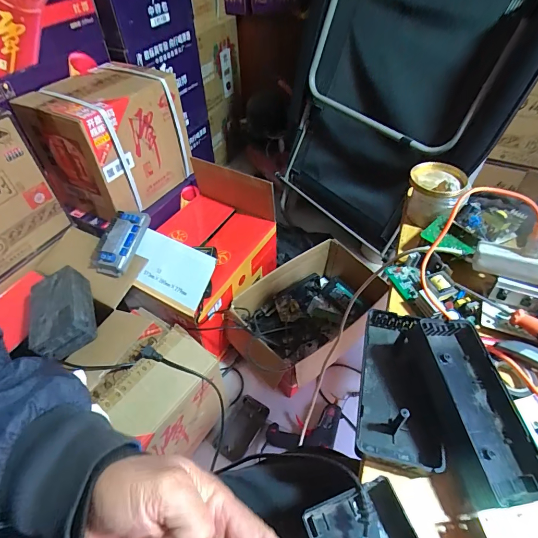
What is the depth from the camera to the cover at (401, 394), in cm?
38.5
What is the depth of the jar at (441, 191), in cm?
56.7
